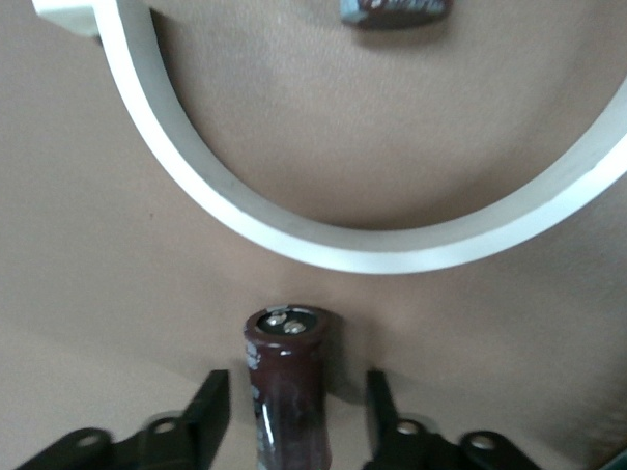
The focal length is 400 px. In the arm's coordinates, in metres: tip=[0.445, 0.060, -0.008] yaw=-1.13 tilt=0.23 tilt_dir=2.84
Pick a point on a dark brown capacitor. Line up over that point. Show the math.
Dark brown capacitor: at (287, 399)
Going straight down, the gripper lands at: (296, 405)
Offset right in the picture ≈ 0.003 m
Offset up in the picture ≈ 0.021 m
Picture right, in the arm's axes = (cos(yaw), sin(yaw)) = (cos(-1.13), sin(-1.13)) = (0.427, -0.904)
Picture up, in the arm's axes = (-sin(yaw), cos(yaw)) = (0.904, 0.427)
Move = offset right · picture right + offset up · picture up = 0.003 · (0.427, -0.904) + 0.021 · (0.904, 0.427) = (0.020, 0.006) m
New position = tip + move = (0.445, 0.060) + (0.020, 0.006) = (0.465, 0.066) m
Length of the move = √(0.020² + 0.006²) = 0.021 m
Lined up already (within 0.02 m)? 0.021 ≥ 0.02, so no
